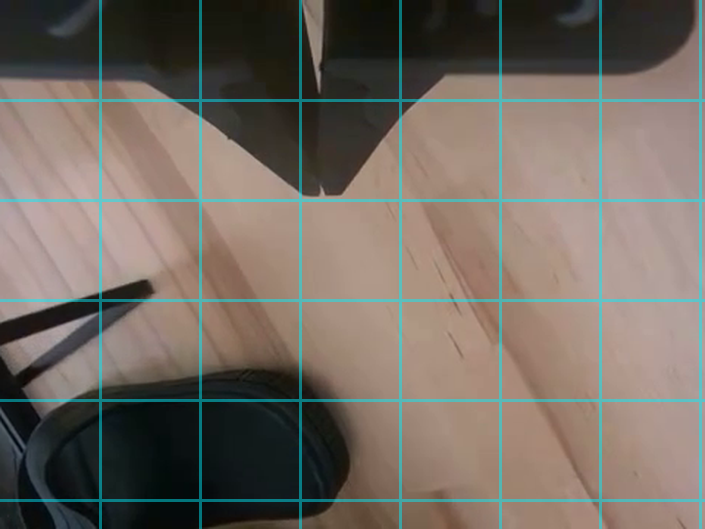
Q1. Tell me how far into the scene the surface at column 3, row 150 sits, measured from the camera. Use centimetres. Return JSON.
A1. {"estimate_cm": 31.9}

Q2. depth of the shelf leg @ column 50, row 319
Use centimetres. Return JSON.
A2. {"estimate_cm": 25.0}

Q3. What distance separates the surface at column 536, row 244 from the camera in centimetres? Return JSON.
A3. {"estimate_cm": 19.7}

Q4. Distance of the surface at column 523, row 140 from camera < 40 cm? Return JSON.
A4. {"estimate": true}

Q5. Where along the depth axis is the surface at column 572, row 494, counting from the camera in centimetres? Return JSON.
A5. {"estimate_cm": 22.5}

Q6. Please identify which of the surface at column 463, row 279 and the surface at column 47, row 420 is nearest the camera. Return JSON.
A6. {"estimate": "surface at column 463, row 279"}

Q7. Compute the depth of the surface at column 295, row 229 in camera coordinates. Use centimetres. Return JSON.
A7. {"estimate_cm": 24.3}

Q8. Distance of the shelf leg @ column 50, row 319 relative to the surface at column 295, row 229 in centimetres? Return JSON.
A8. {"estimate_cm": 13.6}

